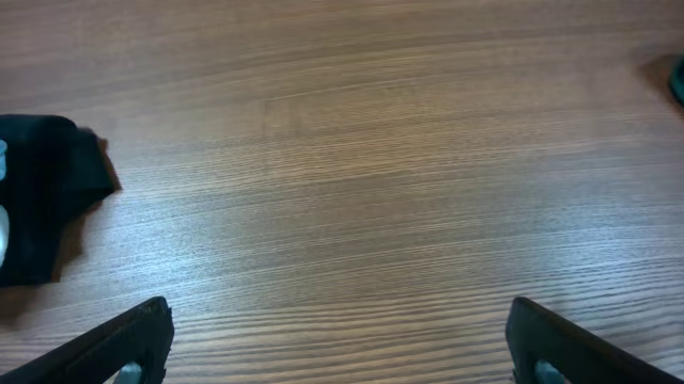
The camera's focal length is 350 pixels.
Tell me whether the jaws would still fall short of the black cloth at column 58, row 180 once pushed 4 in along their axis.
Yes.
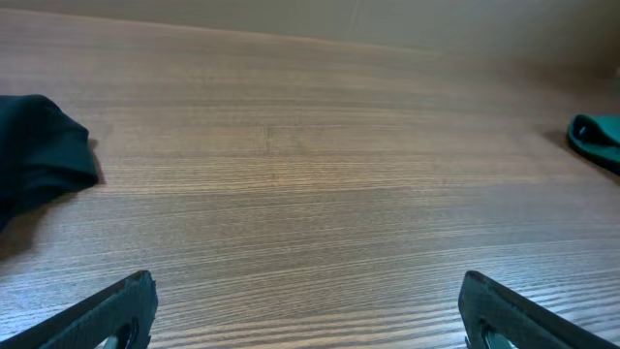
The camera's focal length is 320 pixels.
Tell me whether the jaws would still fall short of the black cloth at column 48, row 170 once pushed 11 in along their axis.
No.
